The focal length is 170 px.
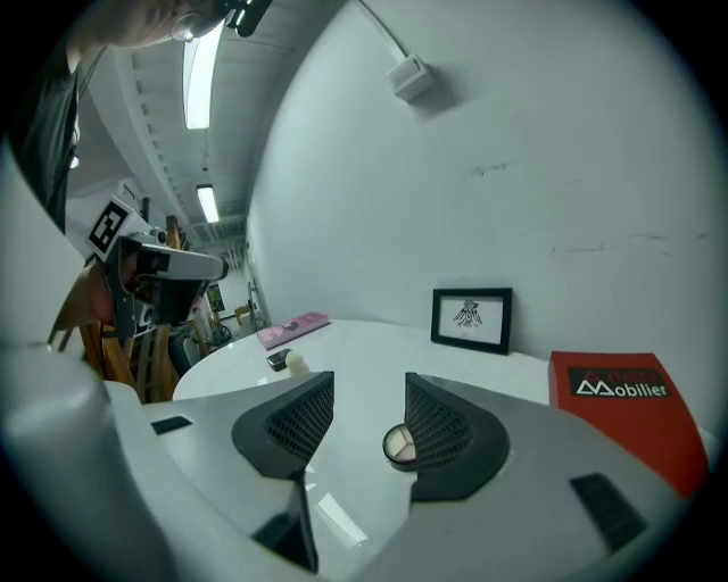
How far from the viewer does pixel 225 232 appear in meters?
3.114

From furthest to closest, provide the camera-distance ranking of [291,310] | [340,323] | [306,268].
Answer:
[291,310], [306,268], [340,323]

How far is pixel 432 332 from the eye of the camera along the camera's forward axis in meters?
0.344

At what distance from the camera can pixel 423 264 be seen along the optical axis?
36.9cm

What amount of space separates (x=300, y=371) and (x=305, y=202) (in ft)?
2.404

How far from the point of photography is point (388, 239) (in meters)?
0.428

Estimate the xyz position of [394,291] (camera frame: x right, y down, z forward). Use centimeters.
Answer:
(8.1, 0.1, 45.7)

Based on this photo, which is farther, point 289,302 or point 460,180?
point 289,302

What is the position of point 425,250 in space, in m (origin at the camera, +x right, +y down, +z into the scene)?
(0.134, -0.088, 0.356)

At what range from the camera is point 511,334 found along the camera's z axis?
0.252m

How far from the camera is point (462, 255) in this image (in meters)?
0.297

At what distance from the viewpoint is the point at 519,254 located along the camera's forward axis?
0.220 metres

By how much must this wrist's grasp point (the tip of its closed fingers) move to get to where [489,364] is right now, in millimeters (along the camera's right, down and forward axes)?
(209, 65, 123)

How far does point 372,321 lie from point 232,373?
1.430ft

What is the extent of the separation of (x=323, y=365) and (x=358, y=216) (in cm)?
41.5

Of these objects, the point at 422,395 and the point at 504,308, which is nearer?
the point at 422,395

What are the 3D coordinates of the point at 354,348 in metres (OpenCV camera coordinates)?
(-0.024, 0.137, 0.398)

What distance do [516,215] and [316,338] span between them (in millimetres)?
558

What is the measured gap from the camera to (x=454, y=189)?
27.2cm

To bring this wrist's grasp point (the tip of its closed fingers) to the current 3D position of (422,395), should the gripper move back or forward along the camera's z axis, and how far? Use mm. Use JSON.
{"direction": "back", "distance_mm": 22}

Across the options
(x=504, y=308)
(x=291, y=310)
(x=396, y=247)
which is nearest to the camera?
(x=504, y=308)

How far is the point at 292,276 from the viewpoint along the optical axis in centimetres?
112.0

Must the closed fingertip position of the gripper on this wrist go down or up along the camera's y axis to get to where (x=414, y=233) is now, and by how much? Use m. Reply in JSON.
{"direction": "up", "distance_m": 0.182}

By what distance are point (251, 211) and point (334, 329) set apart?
8.074ft

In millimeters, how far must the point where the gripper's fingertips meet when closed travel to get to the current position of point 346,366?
245

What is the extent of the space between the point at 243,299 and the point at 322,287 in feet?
14.058

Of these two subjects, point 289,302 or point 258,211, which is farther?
point 258,211
